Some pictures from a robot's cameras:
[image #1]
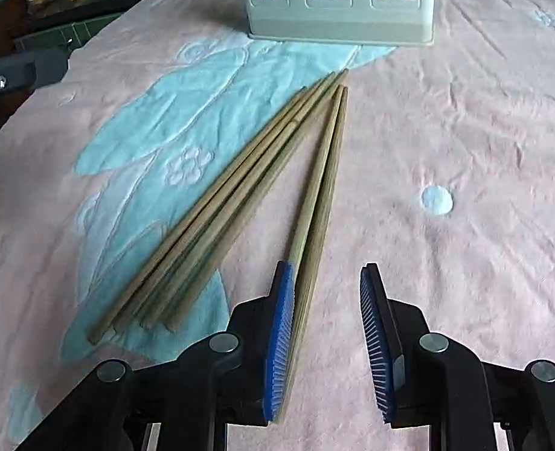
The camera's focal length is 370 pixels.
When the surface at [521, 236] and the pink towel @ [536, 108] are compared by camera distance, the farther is the pink towel @ [536, 108].
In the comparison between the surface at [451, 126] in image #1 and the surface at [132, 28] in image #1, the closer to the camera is the surface at [451, 126] in image #1.
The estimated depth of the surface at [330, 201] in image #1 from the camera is 8.5 in.
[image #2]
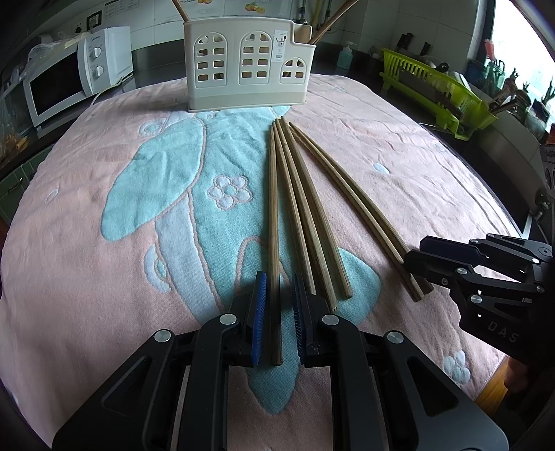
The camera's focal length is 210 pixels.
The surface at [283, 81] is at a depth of 10.7 in.
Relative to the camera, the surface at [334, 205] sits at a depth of 6.9 in.
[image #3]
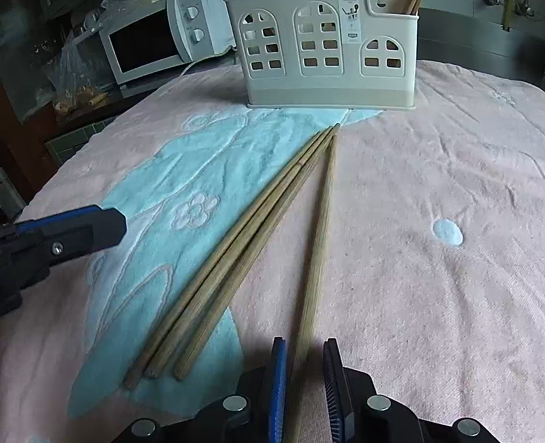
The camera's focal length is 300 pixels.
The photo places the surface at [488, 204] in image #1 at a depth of 7.6 in.
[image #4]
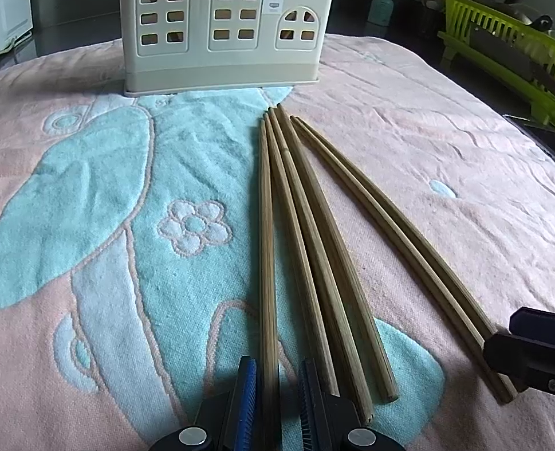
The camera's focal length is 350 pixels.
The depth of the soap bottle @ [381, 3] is 35.8 in.
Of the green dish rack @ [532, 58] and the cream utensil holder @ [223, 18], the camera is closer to the cream utensil holder.
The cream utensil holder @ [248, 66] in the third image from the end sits 9.2 in from the camera.
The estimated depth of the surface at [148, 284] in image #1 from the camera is 8.2 in.
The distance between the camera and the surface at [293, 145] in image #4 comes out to 9.2 in.
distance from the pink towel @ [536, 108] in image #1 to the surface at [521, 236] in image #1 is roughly 4.8 in
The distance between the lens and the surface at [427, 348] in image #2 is 4.1 in.
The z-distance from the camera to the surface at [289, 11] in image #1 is 12.4 in.
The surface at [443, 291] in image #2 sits 5.2 in from the camera.
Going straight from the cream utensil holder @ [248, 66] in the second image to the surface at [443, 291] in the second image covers 13.5 in.
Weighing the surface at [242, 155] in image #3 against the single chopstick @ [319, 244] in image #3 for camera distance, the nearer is the single chopstick @ [319, 244] in image #3.
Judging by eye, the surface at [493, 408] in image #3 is 3.1 in from the camera.
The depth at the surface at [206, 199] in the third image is 8.7 in.
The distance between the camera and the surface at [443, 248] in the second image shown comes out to 5.2 in.
